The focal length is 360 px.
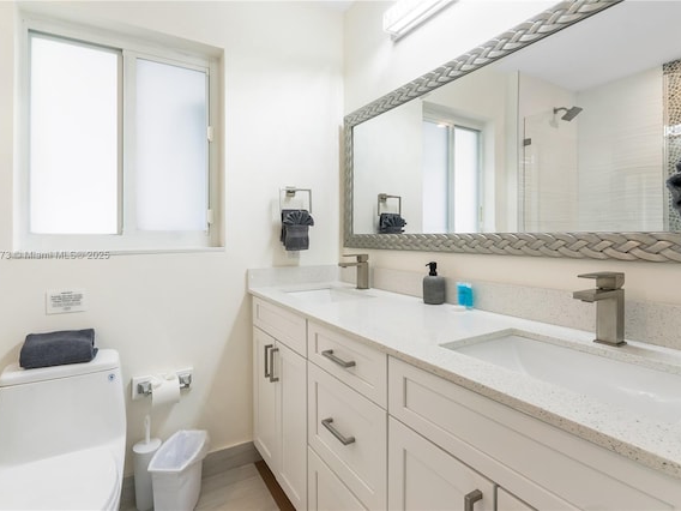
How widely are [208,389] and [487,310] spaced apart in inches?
54.7

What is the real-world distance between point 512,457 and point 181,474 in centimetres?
139

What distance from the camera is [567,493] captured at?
57cm

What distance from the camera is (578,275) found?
3.33 ft

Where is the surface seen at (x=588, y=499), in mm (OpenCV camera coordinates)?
(373, 368, 549)

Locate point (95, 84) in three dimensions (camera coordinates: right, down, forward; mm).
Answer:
(-1156, -805, 1703)

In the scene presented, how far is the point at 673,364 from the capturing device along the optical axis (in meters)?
0.78

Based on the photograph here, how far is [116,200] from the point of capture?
1749mm

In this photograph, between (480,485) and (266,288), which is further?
(266,288)

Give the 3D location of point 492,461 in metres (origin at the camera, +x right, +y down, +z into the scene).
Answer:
(0.28, 0.39, 0.68)

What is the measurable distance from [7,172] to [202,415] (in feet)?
4.42

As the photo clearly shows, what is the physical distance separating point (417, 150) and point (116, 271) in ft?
4.85

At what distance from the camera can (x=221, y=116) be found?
1.89 metres

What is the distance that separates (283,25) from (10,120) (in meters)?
1.36

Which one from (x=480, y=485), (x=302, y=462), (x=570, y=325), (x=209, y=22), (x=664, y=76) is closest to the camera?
(x=480, y=485)

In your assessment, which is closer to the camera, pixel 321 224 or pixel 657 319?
pixel 657 319

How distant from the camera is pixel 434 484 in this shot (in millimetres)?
809

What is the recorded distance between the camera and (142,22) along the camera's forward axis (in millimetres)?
1672

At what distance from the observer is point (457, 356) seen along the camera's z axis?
0.82 metres

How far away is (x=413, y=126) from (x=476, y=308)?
0.89 m

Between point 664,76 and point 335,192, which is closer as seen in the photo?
point 664,76

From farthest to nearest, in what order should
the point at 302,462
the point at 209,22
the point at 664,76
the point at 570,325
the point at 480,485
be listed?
the point at 209,22 > the point at 302,462 > the point at 570,325 > the point at 664,76 > the point at 480,485

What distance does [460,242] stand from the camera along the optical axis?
1446mm
